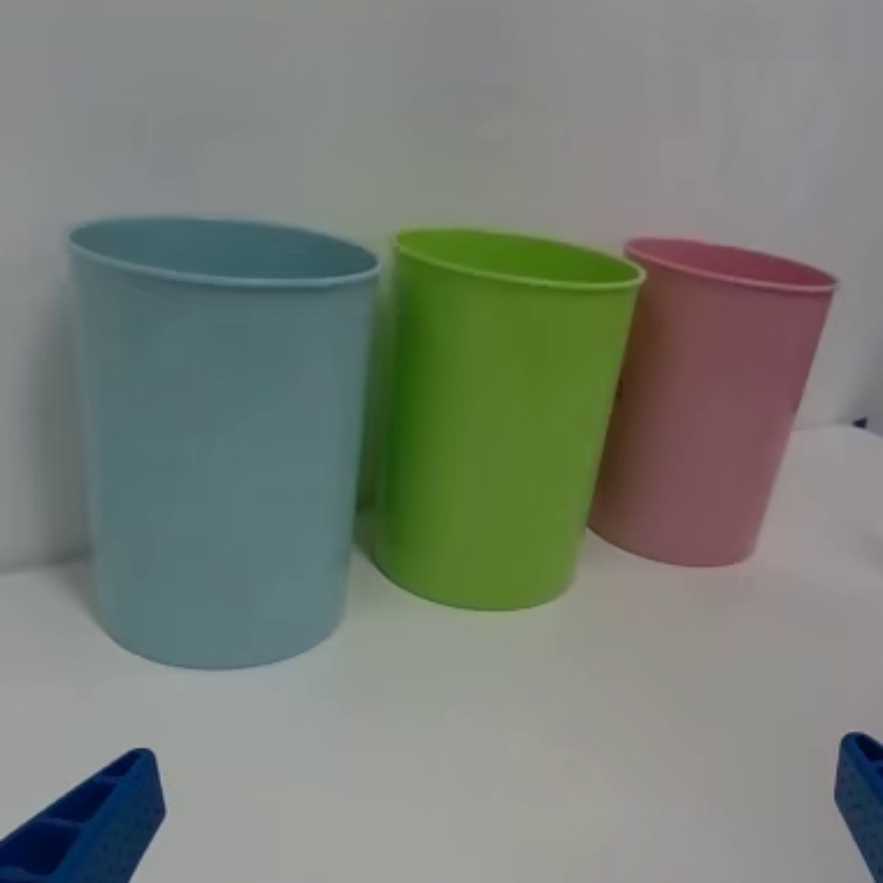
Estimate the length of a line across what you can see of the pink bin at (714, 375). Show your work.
Physical size ≈ 25.8 cm
Edge pixels: (681, 564), (733, 250)
Size in pixels = √((733 − 681)² + (564 − 250)²) = 318 px
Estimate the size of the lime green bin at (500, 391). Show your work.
Physical size ≈ 25.7 cm
Edge pixels: (490, 606), (521, 238)
Size in pixels = √((521 − 490)² + (606 − 238)²) = 369 px
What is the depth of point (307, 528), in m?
0.48
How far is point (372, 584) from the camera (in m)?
0.60
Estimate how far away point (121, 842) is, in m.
0.14
